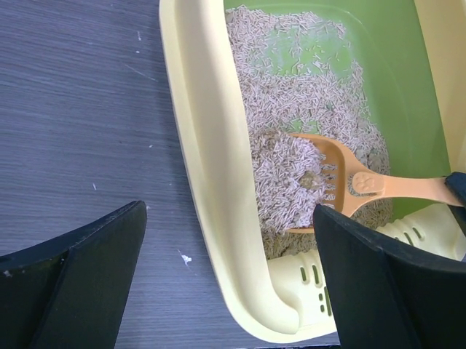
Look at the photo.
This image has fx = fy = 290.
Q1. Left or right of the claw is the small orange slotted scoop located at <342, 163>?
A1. Right, judging by the image.

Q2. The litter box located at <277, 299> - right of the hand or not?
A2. yes

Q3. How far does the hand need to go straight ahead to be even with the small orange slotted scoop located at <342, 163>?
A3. Something like 10 centimetres.

